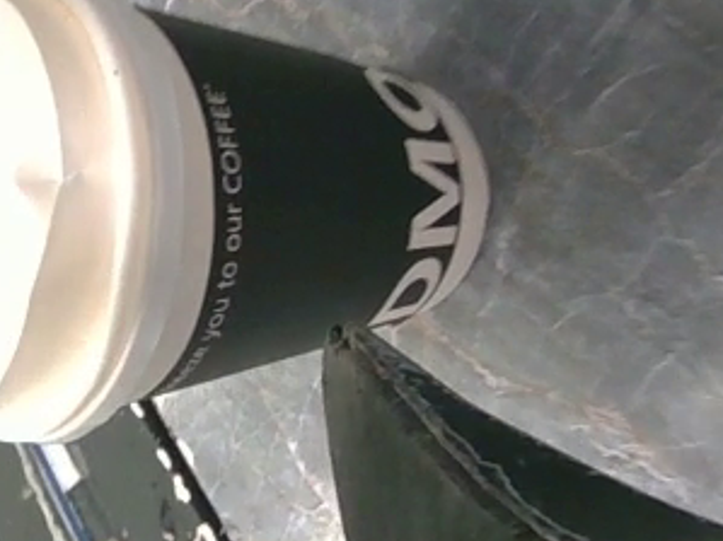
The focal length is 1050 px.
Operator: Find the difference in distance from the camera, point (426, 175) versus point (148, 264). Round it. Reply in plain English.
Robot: 0.07 meters farther.
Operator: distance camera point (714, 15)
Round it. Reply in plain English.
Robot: Looks like 0.22 meters.
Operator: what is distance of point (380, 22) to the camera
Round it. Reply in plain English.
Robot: Its depth is about 0.27 meters.
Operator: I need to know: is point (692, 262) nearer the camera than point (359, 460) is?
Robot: No
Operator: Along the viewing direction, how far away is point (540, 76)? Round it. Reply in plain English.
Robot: 0.24 meters from the camera.
